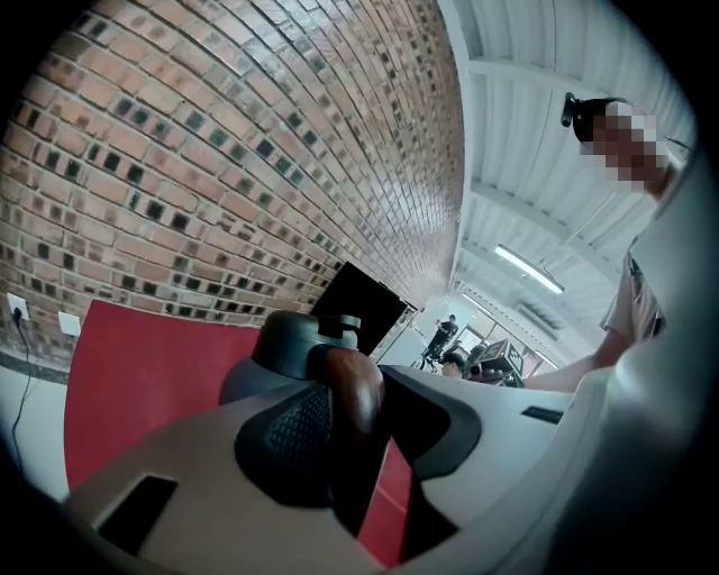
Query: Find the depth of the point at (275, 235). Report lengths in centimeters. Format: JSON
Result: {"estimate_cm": 57.3}
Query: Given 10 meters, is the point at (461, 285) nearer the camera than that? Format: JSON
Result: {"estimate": true}
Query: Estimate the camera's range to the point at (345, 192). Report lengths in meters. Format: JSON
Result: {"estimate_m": 0.671}
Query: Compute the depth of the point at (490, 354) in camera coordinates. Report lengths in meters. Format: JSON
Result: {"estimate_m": 0.272}
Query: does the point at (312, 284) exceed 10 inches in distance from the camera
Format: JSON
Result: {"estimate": true}
